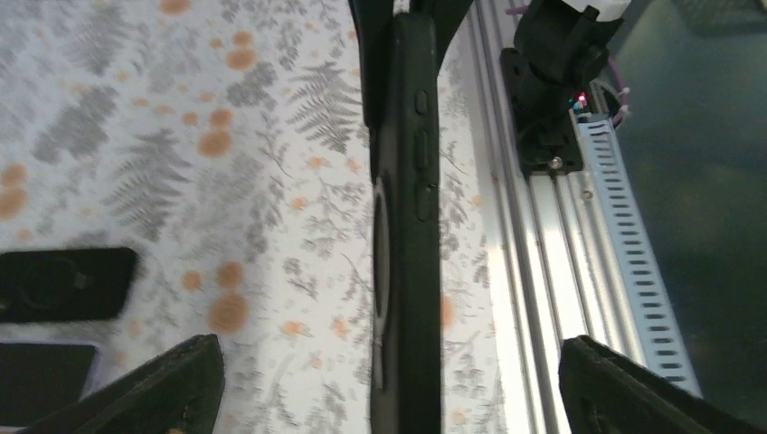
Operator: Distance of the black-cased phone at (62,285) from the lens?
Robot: Along the camera's viewing axis, the black-cased phone at (62,285) is 15.4 in out.
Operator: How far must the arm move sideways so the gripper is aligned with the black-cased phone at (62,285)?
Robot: Measured left/right from the fingertips, the black-cased phone at (62,285) sits 13.1 in left.
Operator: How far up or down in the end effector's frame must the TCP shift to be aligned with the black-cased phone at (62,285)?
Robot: In the tool frame, the vertical correction needed to align with the black-cased phone at (62,285) is 6.2 in down.
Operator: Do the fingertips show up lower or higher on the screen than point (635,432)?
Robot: The fingertips are higher in the image.
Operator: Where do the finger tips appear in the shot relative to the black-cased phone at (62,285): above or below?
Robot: The finger tips appear below the black-cased phone at (62,285) in the shot.
